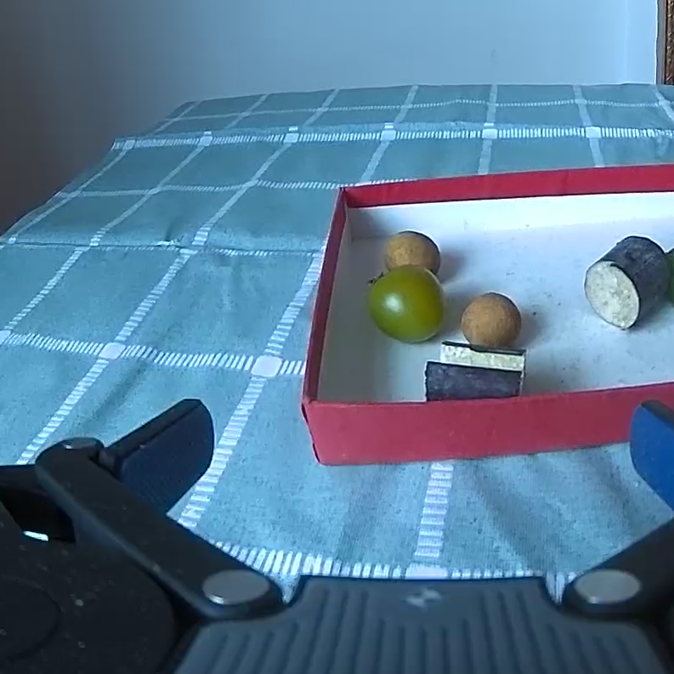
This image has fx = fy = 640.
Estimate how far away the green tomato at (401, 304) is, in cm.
27.8
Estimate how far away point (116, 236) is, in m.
0.405
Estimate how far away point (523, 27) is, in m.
0.862
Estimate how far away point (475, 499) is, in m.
0.209
